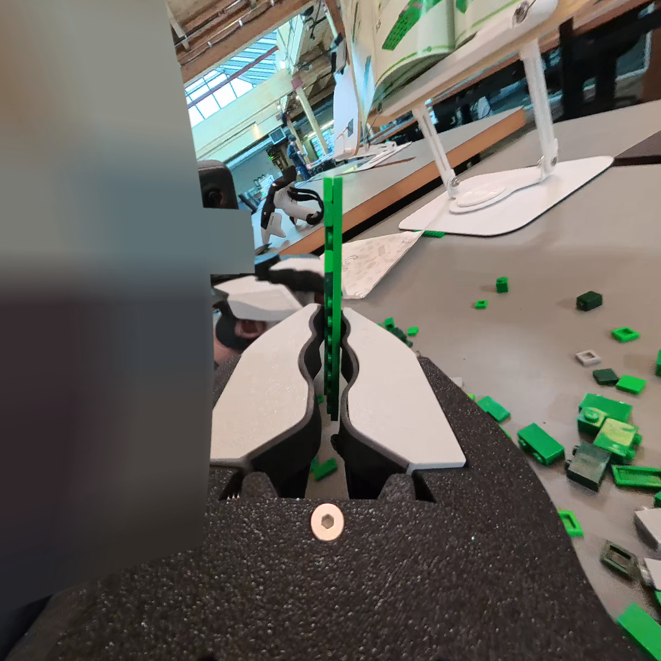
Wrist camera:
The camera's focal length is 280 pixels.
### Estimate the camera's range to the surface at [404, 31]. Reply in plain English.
About 0.278 metres from the camera.

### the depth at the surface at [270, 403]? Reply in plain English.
0.077 metres, roughly.

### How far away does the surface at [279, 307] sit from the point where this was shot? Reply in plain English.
The surface at [279, 307] sits about 0.152 metres away.

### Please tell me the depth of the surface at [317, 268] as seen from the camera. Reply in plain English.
Estimated at 0.179 metres.

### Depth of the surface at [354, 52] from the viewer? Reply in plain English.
The surface at [354, 52] sits about 0.378 metres away.

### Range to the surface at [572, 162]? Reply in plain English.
I'd say 0.342 metres.

